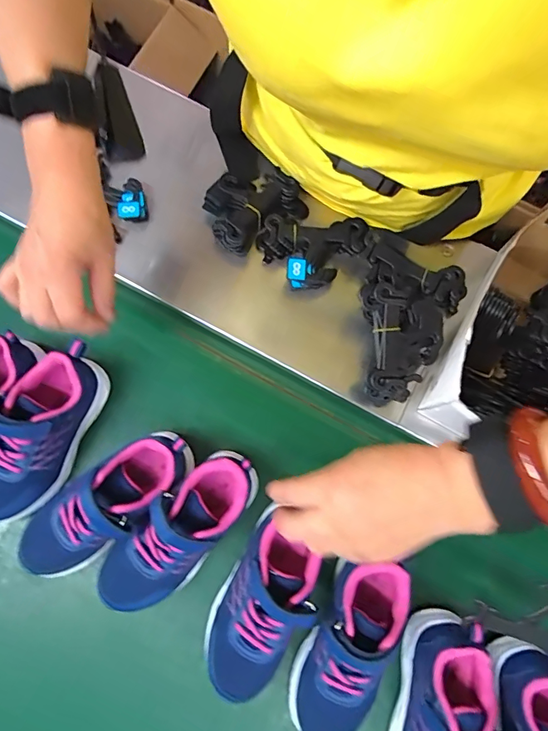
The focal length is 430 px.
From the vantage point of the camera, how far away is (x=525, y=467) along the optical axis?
23.9cm

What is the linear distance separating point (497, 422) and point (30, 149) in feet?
1.194

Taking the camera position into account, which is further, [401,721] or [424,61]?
[401,721]

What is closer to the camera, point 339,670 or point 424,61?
point 424,61

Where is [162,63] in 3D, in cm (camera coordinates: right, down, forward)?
(-31.1, -84.1, 119.9)

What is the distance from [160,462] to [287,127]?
327 mm

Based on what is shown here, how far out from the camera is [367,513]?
26.7 cm

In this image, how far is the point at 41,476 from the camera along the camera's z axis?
40.2cm

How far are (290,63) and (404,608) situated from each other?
0.408 metres

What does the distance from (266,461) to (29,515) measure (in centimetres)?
23.5

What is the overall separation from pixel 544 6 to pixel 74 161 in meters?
0.290

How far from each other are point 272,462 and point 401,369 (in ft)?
0.528

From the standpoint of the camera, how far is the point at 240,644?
0.369 metres

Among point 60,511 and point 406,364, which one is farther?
point 406,364

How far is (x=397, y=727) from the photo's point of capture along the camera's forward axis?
389 millimetres

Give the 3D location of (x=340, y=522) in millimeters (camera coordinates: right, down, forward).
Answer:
(42, 99, 271)

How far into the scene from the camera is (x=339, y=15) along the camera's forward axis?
184mm

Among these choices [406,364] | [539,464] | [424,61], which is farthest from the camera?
[406,364]

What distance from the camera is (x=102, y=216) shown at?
330 millimetres

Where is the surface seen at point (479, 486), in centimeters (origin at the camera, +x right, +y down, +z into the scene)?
(12.2, 7.2, 25.5)

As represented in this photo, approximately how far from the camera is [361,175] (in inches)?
13.65

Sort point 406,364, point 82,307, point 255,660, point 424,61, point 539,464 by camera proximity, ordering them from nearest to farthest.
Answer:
1. point 424,61
2. point 539,464
3. point 82,307
4. point 255,660
5. point 406,364

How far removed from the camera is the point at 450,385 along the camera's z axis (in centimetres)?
38.1
